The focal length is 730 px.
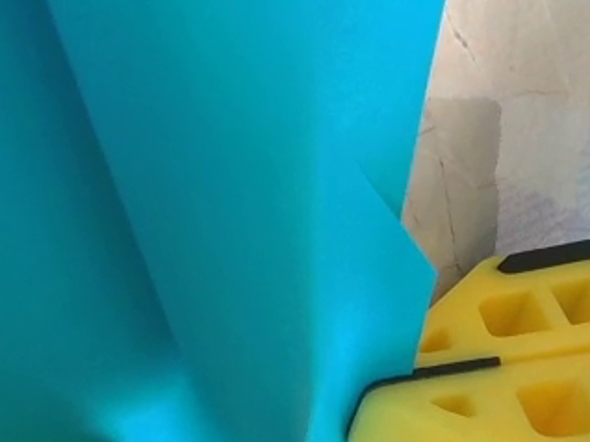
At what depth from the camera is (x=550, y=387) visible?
0.113m

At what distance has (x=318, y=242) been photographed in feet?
0.302

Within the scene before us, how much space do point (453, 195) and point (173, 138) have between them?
0.072 m

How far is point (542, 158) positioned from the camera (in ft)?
0.506

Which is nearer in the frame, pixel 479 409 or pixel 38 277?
pixel 38 277

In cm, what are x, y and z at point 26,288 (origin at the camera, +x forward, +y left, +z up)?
(7.0, 2.7, -0.7)

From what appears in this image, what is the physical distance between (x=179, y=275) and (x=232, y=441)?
30 millimetres

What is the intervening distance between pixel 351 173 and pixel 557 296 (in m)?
0.056

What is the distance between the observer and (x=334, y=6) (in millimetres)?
81

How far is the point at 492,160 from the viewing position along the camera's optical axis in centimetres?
13.7

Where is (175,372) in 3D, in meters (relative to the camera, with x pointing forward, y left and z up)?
(0.089, 0.015, -0.019)

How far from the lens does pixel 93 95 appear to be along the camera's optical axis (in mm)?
64

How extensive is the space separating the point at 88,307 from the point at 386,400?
0.054 metres

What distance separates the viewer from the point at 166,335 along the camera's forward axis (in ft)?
0.283

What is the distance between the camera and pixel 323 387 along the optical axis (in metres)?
0.107

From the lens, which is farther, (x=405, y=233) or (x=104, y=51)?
(x=405, y=233)

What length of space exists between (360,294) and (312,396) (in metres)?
0.016

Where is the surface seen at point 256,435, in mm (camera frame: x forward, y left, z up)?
(98, 5, -29)

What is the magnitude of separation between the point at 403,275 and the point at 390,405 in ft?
0.067

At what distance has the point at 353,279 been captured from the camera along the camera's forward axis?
0.334ft
